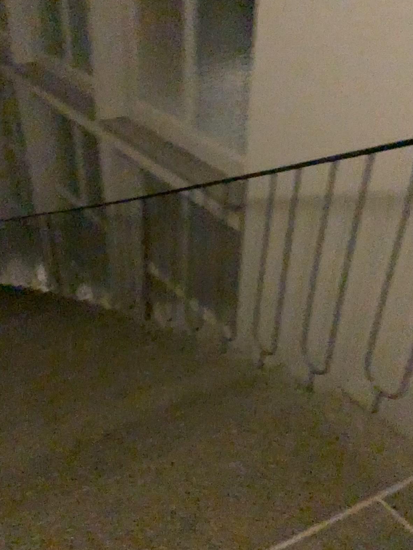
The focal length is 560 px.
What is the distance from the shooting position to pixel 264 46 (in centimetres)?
225

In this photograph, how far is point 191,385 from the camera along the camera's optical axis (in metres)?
2.26

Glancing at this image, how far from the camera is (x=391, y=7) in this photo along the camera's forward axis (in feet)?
5.75

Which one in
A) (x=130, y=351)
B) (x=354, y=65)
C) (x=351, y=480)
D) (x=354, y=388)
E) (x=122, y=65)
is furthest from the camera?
(x=122, y=65)

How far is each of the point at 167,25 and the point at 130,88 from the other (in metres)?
0.63

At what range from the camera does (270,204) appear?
99.2 inches

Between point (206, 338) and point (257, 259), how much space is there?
0.46 m

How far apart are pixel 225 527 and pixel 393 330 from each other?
1.10 metres

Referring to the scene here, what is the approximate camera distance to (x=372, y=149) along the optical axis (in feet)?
5.13

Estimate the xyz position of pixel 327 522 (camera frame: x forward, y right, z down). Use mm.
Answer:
(1474, 312, 637)

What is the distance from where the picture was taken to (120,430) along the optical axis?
196 centimetres

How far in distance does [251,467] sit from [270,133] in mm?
1403

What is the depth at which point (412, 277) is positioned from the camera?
207cm

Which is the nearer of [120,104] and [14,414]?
[14,414]

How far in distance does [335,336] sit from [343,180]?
2.26 feet

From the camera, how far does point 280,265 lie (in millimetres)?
2475

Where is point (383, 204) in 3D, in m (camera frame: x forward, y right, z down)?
(2.04, 0.64, -0.26)

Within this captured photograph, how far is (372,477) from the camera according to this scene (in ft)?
5.24

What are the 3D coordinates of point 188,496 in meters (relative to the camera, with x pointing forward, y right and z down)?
(1.53, -0.05, 0.59)

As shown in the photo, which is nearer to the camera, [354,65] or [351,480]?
[351,480]

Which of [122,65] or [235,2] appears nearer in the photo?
[235,2]

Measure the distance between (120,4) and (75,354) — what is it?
7.23 feet

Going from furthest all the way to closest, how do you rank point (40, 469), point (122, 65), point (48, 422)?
point (122, 65) → point (48, 422) → point (40, 469)
